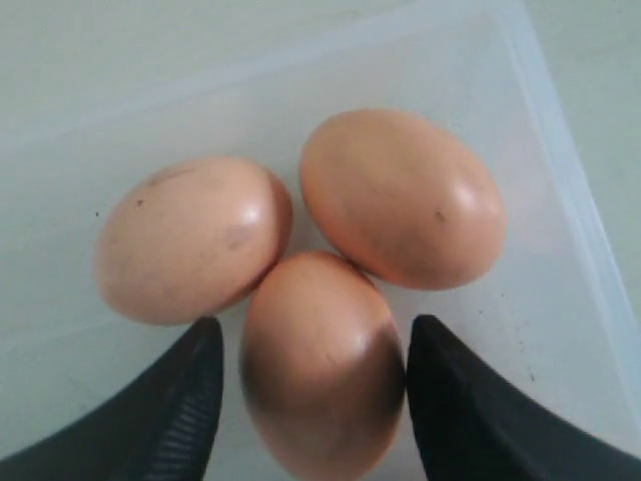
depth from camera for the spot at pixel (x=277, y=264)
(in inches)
Roughly 5.3 in from the viewpoint.
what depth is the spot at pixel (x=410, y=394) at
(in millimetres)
Estimated at 116 mm.
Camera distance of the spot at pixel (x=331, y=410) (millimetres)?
Estimated at 106 mm.
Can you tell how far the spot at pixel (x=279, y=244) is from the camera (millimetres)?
I'd say 133 mm.
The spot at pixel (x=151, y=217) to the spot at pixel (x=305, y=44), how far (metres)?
Best guess: 0.095 m.
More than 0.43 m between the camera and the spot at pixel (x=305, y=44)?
No.
